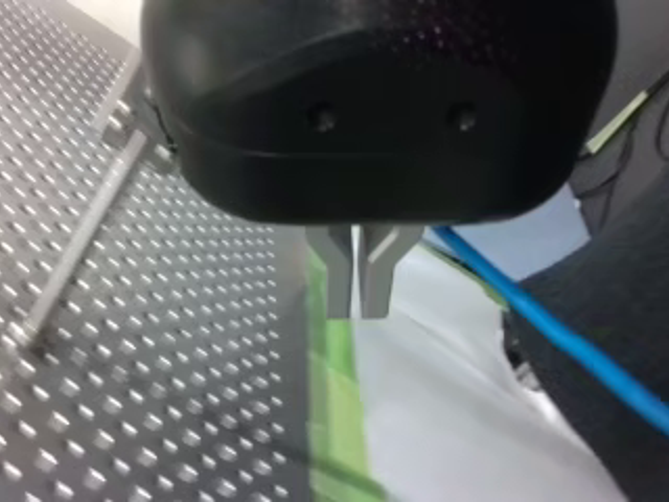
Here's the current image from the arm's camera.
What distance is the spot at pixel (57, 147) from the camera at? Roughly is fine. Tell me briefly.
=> Approximately 414 mm.
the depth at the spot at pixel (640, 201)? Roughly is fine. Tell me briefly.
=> The camera is 770 mm from the spot at pixel (640, 201).
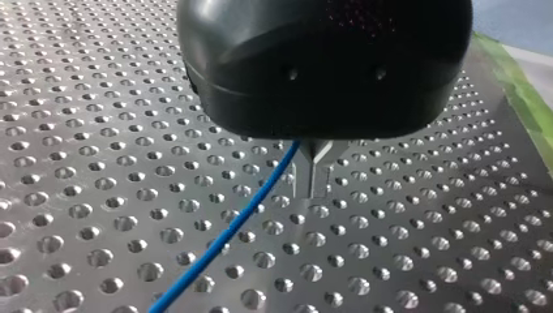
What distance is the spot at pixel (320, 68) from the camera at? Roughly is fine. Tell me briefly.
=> Approximately 78 mm.
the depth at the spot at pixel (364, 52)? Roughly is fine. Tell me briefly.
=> The camera is 76 mm from the spot at pixel (364, 52).
